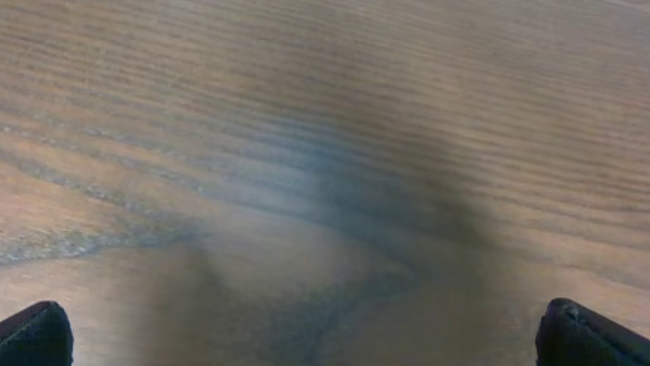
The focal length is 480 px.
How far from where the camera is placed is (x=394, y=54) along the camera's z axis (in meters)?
0.226

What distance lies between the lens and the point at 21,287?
0.153m

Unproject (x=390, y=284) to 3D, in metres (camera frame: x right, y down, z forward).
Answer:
(0.024, 0.038, 0.184)

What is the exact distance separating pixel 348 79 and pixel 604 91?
13.5cm

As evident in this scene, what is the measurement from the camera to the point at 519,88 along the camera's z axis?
23.6 centimetres

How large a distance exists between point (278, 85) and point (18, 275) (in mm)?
120

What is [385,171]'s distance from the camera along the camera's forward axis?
202 mm

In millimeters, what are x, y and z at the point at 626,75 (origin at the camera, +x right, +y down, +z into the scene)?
(158, -57, 258)

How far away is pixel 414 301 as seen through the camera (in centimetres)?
18.3

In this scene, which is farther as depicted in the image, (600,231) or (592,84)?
(592,84)

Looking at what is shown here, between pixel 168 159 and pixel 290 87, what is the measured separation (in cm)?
6.1

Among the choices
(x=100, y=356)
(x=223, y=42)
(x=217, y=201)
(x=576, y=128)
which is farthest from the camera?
(x=576, y=128)

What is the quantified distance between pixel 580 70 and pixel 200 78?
191 mm

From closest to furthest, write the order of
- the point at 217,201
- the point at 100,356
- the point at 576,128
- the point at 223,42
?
the point at 100,356 < the point at 217,201 < the point at 223,42 < the point at 576,128

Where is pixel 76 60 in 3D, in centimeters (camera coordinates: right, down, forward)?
(-10.0, -4.9, 18.6)

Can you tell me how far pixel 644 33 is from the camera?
274mm

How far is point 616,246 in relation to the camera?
0.215 meters

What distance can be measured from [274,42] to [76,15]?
0.084 metres

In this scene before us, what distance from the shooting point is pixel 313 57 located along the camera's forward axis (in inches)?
8.45

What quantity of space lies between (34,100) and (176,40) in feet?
0.199

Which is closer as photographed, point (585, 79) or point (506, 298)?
point (506, 298)

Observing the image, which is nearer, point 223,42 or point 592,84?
point 223,42

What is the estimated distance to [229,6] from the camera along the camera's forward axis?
8.42 inches
